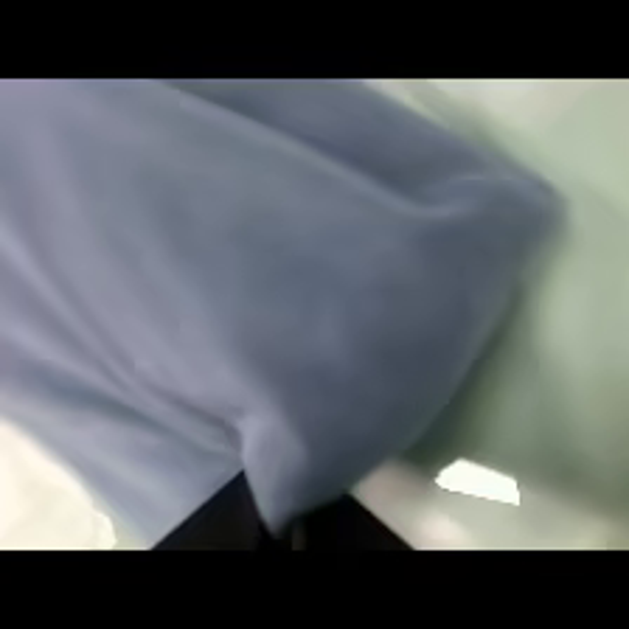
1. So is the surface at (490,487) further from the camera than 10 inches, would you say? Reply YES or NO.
NO
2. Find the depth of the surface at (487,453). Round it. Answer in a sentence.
The distance between the camera and the surface at (487,453) comes out to 6 inches.
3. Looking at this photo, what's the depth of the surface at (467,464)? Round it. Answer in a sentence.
The range from the camera to the surface at (467,464) is 6 inches.
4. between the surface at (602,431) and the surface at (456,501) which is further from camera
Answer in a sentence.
Between the surface at (602,431) and the surface at (456,501), the one lying at greater depth is the surface at (456,501).
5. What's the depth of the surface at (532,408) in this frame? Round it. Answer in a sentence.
From the lens, the surface at (532,408) is about 5 inches away.
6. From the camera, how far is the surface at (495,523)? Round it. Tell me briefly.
The depth of the surface at (495,523) is 6 inches.
